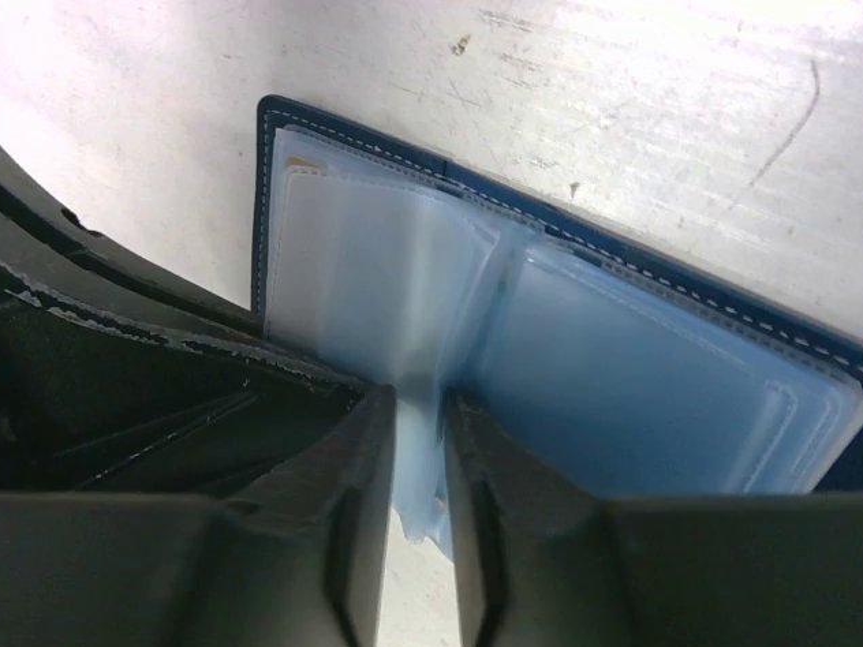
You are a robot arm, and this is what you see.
Operator: Is the wallet near (x=433, y=280) within a radius of 70 millimetres around the gripper fingertips?
Robot: yes
